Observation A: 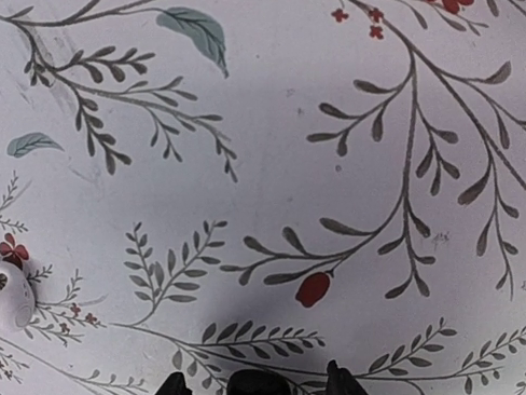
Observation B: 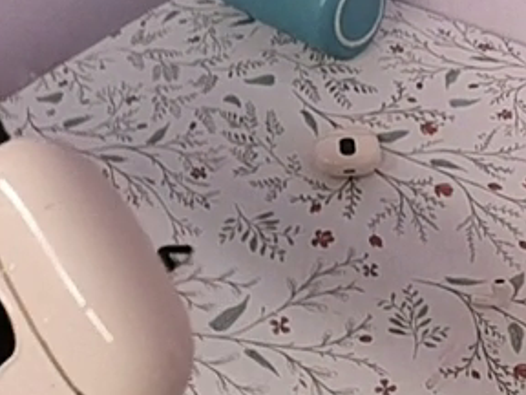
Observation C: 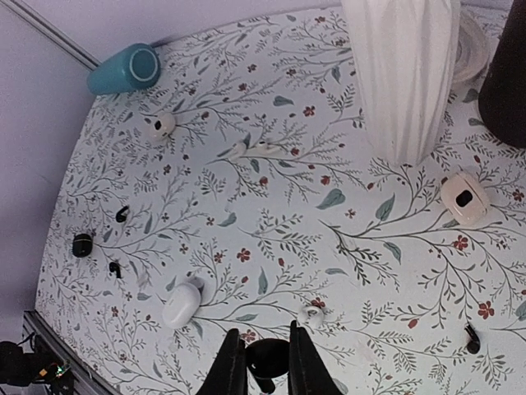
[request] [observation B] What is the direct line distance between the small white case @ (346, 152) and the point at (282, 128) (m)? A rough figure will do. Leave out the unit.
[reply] 0.08
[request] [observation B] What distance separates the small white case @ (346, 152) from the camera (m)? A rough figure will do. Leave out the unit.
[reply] 0.50
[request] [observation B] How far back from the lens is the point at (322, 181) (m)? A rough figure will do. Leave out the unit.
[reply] 0.50
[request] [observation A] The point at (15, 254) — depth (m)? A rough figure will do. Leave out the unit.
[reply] 0.11
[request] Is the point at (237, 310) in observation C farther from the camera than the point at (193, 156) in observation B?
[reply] No.
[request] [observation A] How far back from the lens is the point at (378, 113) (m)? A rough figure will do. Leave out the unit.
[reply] 0.09
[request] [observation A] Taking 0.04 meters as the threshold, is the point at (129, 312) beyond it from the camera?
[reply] Yes.
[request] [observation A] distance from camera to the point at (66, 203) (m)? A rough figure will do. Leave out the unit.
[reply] 0.10
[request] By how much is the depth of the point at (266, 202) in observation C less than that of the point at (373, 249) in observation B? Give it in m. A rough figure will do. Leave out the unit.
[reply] 0.11
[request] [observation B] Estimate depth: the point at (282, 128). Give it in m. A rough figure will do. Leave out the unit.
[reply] 0.55
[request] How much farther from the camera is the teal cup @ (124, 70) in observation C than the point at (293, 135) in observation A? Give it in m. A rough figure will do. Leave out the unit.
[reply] 0.36
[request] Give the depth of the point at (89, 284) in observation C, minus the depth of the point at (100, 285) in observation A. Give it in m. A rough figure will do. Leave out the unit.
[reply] 0.33
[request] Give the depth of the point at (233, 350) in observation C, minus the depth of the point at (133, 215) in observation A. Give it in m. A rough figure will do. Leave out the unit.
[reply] -0.03
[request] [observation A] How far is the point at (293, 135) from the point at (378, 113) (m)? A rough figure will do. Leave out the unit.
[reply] 0.02
